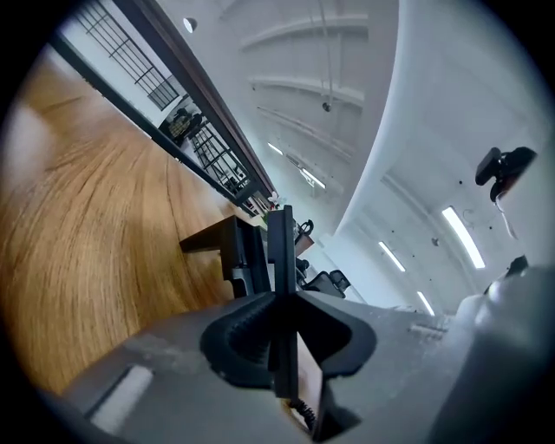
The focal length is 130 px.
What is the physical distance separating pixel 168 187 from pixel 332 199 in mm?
5163

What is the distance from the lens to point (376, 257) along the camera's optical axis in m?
4.069

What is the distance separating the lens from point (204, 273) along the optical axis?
161 millimetres

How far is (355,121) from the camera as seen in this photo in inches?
85.69

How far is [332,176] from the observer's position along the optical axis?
4219 mm

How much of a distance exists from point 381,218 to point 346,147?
2.372 m

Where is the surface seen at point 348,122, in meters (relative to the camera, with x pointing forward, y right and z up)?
(2.328, 1.520, 2.303)

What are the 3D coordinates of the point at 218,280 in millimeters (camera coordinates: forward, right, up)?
(175, -93, -83)

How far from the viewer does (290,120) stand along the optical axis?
374.1cm

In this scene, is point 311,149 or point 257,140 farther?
point 257,140

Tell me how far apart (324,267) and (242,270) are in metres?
4.791

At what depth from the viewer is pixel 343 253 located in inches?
172.80

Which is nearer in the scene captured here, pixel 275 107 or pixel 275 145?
pixel 275 107

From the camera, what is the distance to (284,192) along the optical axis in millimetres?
5434

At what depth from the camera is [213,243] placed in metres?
0.146

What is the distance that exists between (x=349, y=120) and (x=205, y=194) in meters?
3.423

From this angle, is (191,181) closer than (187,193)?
No
